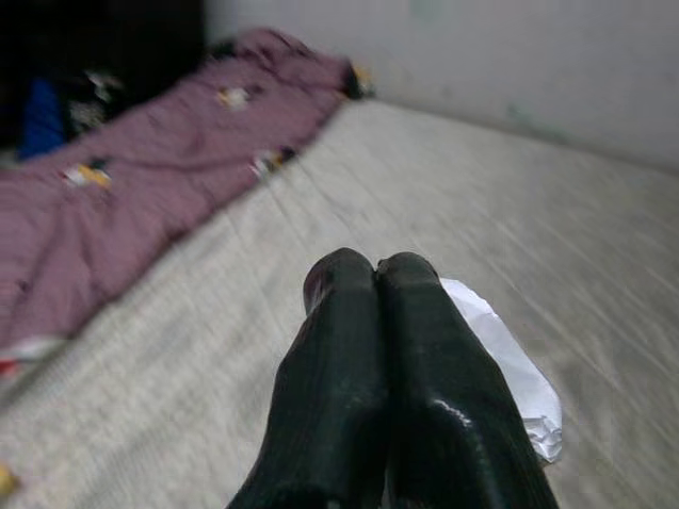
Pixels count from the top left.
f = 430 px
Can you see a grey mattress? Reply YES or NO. YES
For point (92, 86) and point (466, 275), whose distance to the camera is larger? point (92, 86)
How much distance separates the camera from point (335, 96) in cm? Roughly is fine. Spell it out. one hundred fourteen centimetres
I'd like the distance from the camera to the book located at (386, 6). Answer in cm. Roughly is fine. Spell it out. no book in this image
